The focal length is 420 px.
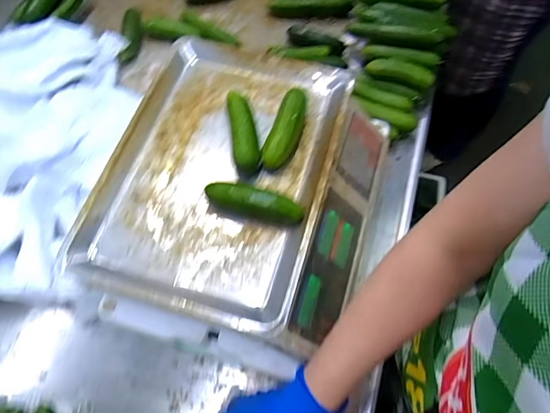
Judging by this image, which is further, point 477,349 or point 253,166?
point 253,166

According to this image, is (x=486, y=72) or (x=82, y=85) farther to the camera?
(x=486, y=72)

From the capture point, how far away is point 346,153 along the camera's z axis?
554mm

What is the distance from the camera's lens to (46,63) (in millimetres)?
696

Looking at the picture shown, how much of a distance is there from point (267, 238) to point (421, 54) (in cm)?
49.4

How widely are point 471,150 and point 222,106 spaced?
144.2 cm

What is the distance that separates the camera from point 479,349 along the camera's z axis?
0.956ft

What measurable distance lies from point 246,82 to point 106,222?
0.250 meters

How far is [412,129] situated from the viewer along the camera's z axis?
0.716 m

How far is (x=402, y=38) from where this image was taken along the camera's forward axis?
729 mm

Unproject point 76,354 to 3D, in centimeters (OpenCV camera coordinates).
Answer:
(-26.5, 19.7, 55.5)

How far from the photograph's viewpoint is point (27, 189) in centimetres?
61.1

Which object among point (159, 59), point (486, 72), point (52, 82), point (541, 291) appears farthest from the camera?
point (486, 72)

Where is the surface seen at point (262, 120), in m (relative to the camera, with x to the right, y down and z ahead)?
(-0.016, -0.107, 0.519)

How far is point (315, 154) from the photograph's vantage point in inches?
19.29

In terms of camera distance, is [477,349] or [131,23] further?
[131,23]

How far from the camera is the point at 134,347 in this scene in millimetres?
567

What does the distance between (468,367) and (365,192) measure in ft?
0.926

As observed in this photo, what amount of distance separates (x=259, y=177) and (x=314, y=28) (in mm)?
466

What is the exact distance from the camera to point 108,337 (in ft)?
1.860

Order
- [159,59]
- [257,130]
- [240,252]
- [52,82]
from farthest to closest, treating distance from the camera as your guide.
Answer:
1. [159,59]
2. [52,82]
3. [257,130]
4. [240,252]

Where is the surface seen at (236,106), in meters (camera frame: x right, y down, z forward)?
(-0.046, -0.120, 0.499)

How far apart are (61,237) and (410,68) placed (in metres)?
0.631
